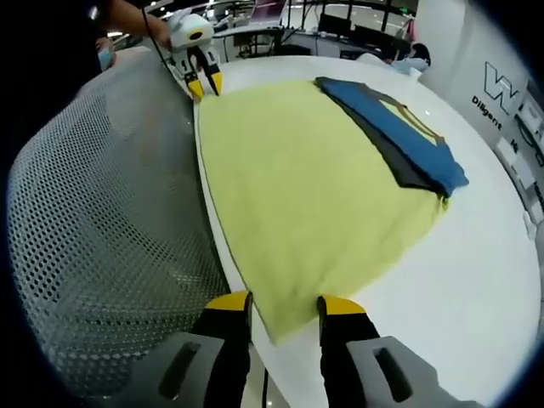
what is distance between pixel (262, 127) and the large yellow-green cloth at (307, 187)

Close to 11.0 cm.

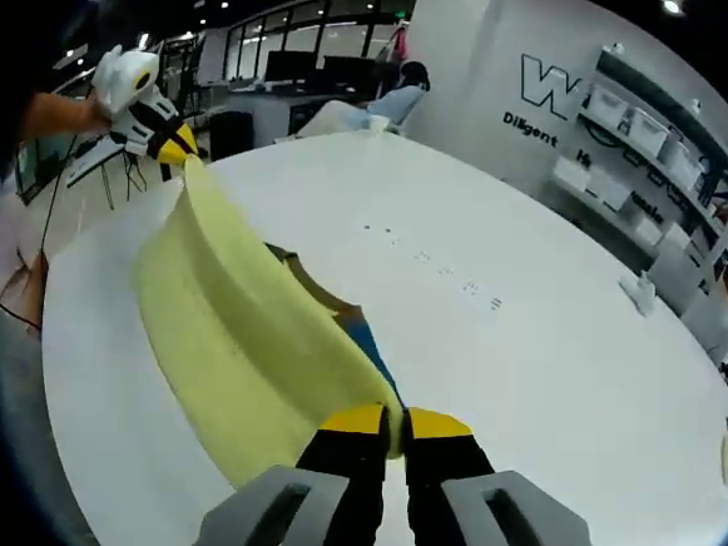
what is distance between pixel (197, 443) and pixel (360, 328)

Close to 20.3 cm.

